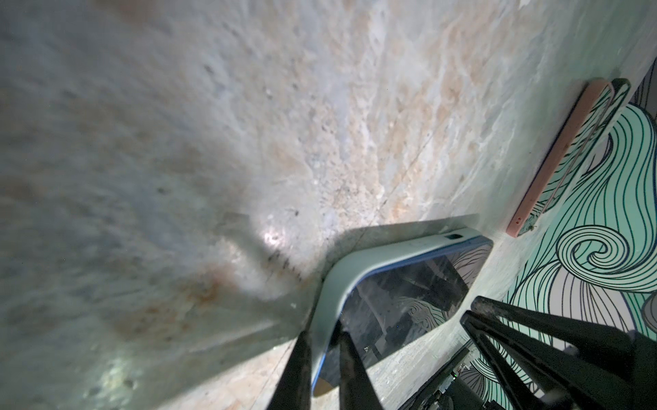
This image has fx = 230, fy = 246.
Estimate the distance that separates the pale grey-green phone case at (x=390, y=253) and the screen at (x=409, y=301). Answer in a sentence. -> A string stretched from the pale grey-green phone case at (x=390, y=253) to the screen at (x=409, y=301) would measure 1.5 inches.
Assess if the screen at (x=409, y=301) is at a larger distance from the camera than pixel (x=501, y=188). Yes or no? -> no
What is the true 3D distance from the pink case at (x=554, y=156) to pixel (x=218, y=273)? Answer in a sentence. -> The vector from the pink case at (x=554, y=156) to pixel (x=218, y=273) has a length of 11.9 inches.
Is the pink case at (x=554, y=156) nearer the camera than the pale grey-green phone case at (x=390, y=253), or is it the reverse? Answer in a sentence. -> Between the pink case at (x=554, y=156) and the pale grey-green phone case at (x=390, y=253), the one more in the foreground is the pale grey-green phone case.
Can you tell how far pixel (x=218, y=273) is from the camera? Answer in a sentence. -> From the viewpoint of this photo, pixel (x=218, y=273) is 2.5 inches away.
Does the camera see pixel (x=595, y=49) from a shorter distance than pixel (x=524, y=59)? Yes or no? -> no
What distance is pixel (x=105, y=74) from the camera at? Answer in a sentence. -> Along the camera's viewing axis, pixel (x=105, y=74) is 1.4 inches out.
Is pixel (x=496, y=57) in excess of 6 inches from the lens? Yes or no? -> no
